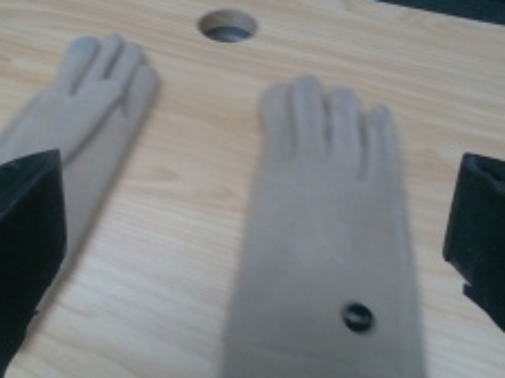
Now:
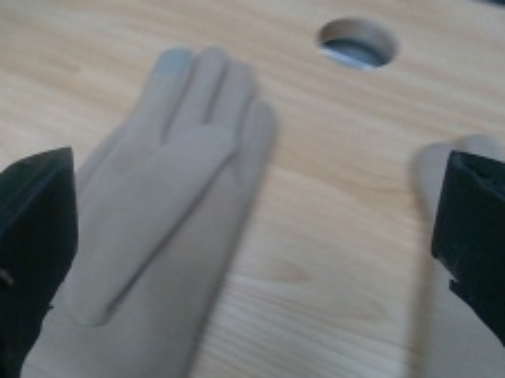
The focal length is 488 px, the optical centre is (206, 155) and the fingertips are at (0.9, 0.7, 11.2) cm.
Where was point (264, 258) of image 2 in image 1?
[146, 167]
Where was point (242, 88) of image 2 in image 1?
[133, 57]
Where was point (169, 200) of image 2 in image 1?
[73, 131]
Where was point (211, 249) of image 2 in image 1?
[105, 162]
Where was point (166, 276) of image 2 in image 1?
[70, 179]
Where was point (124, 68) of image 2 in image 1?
[46, 55]
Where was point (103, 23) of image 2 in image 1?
[30, 25]
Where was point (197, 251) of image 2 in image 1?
[94, 163]
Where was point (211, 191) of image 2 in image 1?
[105, 124]
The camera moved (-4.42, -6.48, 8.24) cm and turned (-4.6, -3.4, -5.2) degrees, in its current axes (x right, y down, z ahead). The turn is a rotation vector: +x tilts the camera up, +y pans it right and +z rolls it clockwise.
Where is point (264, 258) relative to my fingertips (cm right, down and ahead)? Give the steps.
Match in image 1: (146, 167)
Lens distortion: small
With the camera's turn undone = (146, 167) rotated by (4.6, 3.4, 5.2) degrees = (176, 124)
Parallax in y = 124 - 258 = -134 px
Pixels from centre = 124 - 155 = -31 px
Depth = (focal length · move down - pixels from centre · move ahead) / parallax = (488 · (-6.48) - (-31) · 8.24) / (-134) = (-3162.24 - (-255.44)) / (-134) = -2906.8 / (-134) = 21.7 cm
Right of the camera = (x - centre x) · depth / focal length = (264 - 206) · 21.7 / 488 = 2.6 cm
Down from the camera = (y - centre y) · depth / focal length = (258 - 155) · 21.7 / 488 = 4.6 cm
From the fingertips = (right, down, depth) - fingertips = (2.6, 4.6, 21.7) - (0.9, 0.7, 11.2) = (1.7, 3.9, 10.5) cm
Would closing now pinch that exact spot? no
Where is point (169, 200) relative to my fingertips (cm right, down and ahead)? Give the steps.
Match in image 1: (73, 131)
Lens distortion: small
With the camera's turn undone = (73, 131) rotated by (4.6, 3.4, 5.2) degrees = (107, 82)
Parallax in y = 82 - 200 = -118 px
Pixels from centre = 82 - 155 = -73 px
Depth = (focal length · move down - pixels from centre · move ahead) / parallax = (488 · (-6.48) - (-73) · 8.24) / (-118) = (-3162.24 - (-601.52)) / (-118) = -2560.72 / (-118) = 21.7 cm
Right of the camera = (x - centre x) · depth / focal length = (169 - 206) · 21.7 / 488 = -1.6 cm
Down from the camera = (y - centre y) · depth / focal length = (200 - 155) · 21.7 / 488 = 2.0 cm
From the fingertips = (right, down, depth) - fingertips = (-1.6, 2.0, 21.7) - (0.9, 0.7, 11.2) = (-2.5, 1.3, 10.5) cm
Would closing now pinch that exact spot? no
